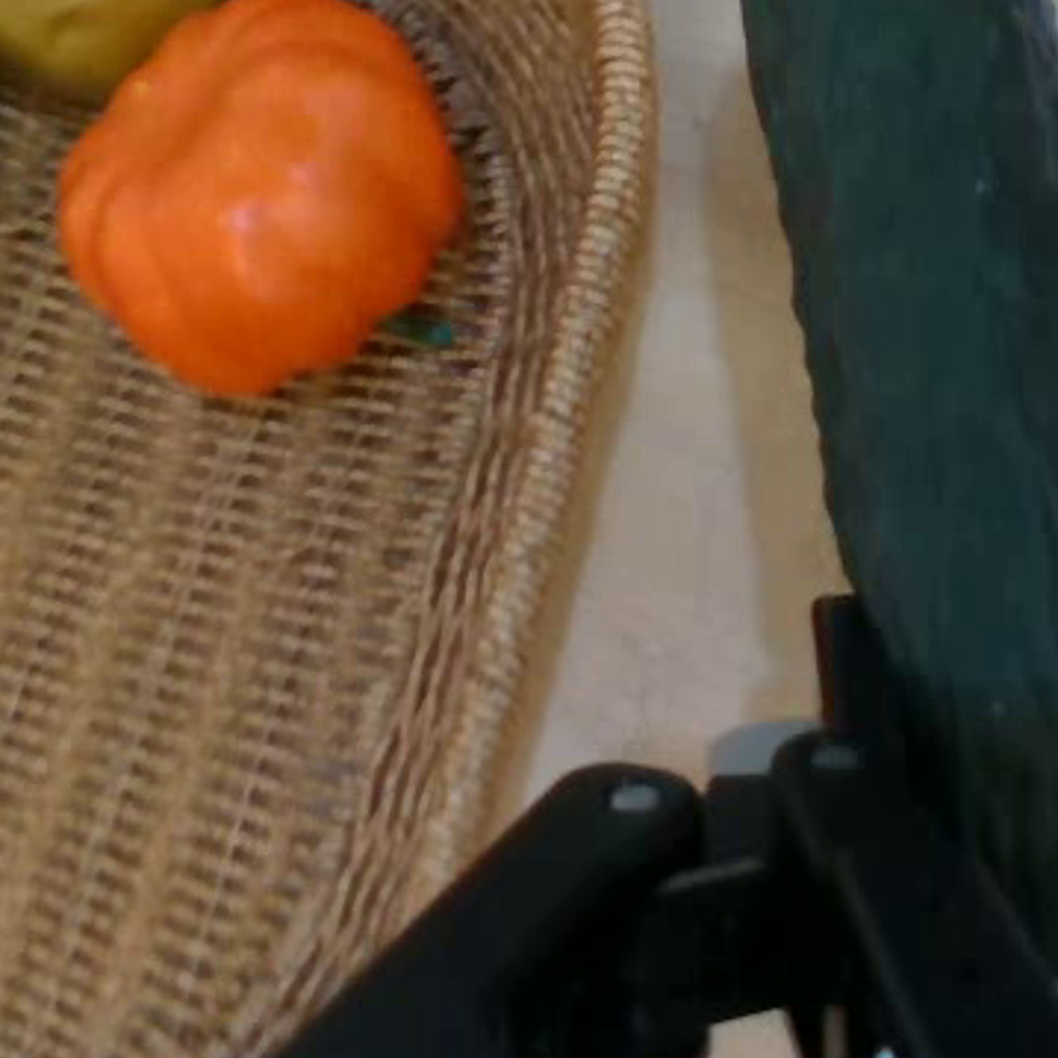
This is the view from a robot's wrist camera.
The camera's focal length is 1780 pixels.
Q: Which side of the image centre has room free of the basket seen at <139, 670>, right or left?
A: right
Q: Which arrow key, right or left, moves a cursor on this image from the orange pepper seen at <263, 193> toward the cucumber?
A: right
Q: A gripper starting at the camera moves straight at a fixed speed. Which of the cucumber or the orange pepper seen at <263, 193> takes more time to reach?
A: the orange pepper
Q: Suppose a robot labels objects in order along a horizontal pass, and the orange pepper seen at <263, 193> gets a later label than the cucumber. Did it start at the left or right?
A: right
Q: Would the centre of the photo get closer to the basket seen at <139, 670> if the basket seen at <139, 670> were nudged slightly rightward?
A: yes
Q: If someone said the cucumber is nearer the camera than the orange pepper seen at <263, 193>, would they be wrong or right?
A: right
